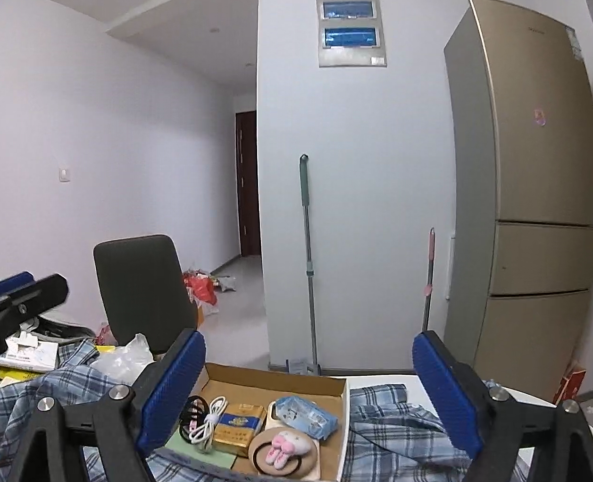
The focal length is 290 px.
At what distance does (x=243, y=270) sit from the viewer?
3649 mm

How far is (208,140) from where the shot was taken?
10.811 ft

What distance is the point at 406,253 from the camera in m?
1.300

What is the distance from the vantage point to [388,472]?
24.8 cm

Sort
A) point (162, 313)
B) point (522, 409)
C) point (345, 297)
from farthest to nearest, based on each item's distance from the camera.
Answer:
point (345, 297)
point (162, 313)
point (522, 409)

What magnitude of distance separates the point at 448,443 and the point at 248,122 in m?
4.280

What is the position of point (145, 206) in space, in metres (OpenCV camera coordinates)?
(-1.303, -0.306, 2.245)

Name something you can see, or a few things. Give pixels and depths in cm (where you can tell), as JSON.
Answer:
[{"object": "gold fridge", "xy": [534, 183], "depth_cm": 67.8}, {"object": "shallow cardboard box", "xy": [346, 415], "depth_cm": 31.8}, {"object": "white cable", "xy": [209, 422]}, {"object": "blue tissue pack", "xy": [305, 417], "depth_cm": 31.4}, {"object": "mop", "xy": [308, 264], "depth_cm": 137.5}, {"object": "dark chair", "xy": [145, 287], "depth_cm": 101.5}]

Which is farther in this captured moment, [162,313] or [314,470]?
[162,313]

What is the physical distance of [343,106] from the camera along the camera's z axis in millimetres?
1238

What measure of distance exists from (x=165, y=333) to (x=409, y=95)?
4.987ft

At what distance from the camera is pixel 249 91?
3.789 m

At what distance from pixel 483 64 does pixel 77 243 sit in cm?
230.1

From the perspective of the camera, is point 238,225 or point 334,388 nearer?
point 334,388

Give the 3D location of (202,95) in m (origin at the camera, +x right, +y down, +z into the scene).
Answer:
(-1.129, -1.734, 3.018)

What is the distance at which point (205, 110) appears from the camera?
314.2 cm

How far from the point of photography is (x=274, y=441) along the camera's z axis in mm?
264

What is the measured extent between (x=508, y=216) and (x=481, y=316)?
365 mm
